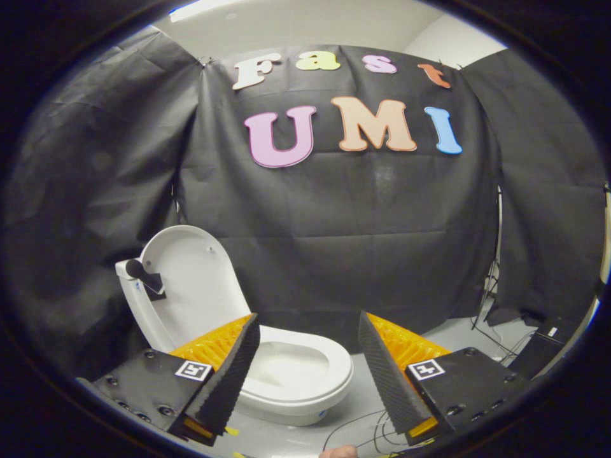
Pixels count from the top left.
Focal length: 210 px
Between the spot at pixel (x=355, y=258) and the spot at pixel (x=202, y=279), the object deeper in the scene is the spot at pixel (x=355, y=258).
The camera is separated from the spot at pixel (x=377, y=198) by 729 mm.
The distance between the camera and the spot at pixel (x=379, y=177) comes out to 721 mm.
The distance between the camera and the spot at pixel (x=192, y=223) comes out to 789 mm.
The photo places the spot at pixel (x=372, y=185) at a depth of 726 mm.
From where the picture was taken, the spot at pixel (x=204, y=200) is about 787 mm away.
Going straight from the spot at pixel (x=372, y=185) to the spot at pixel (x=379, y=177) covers 46 mm.
